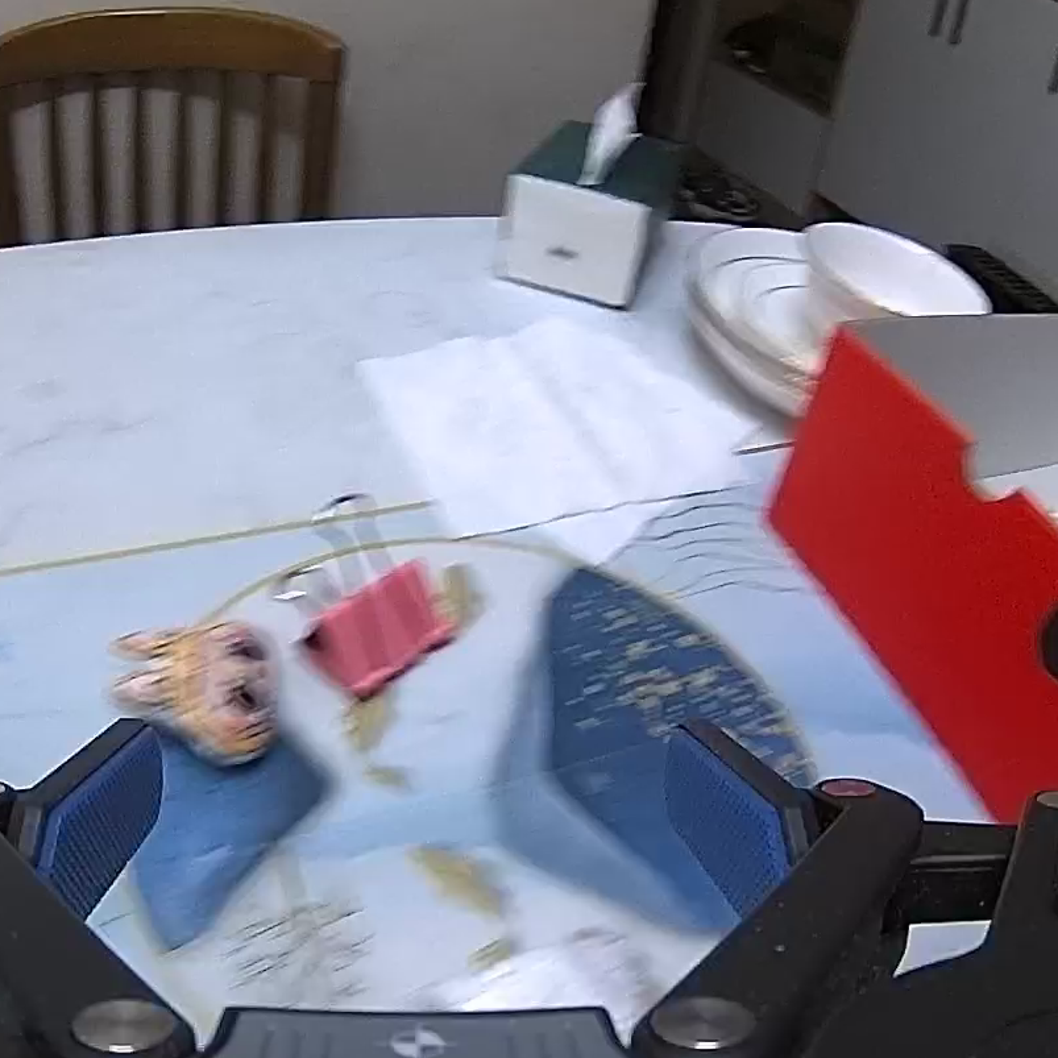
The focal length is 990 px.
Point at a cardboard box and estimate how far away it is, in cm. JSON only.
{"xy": [941, 449], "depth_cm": 34.2}
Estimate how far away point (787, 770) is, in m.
0.343
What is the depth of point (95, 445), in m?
0.454
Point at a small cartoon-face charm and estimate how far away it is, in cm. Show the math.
Pixel: (202, 681)
Endpoints: (123, 704), (275, 688)
Apparent size = sqrt((275 - 123)**2 + (704 - 688)**2) = 153 px
Actual size ~ 5.2 cm
Distance from the camera = focal length * actual size / apparent size = 990 * 5.2 / 153 = 33.6 cm
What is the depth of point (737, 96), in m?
2.878
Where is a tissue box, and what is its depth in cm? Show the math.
Pixel: (568, 236)
Endpoints: (507, 189), (657, 228)
Apparent size = sqrt((657 - 507)**2 + (228 - 189)**2) = 155 px
Actual size ~ 9.6 cm
Distance from the camera = focal length * actual size / apparent size = 990 * 9.6 / 155 = 61.3 cm
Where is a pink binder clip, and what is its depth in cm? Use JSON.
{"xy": [362, 634], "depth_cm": 35.4}
